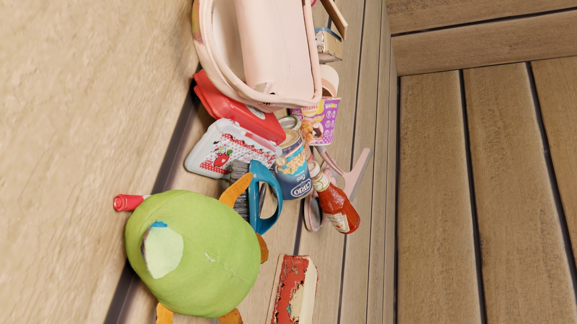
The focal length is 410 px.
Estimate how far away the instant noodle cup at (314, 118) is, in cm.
86.1
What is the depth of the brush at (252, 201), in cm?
57.5
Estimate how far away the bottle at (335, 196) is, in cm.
84.8
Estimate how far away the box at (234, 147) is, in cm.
59.2
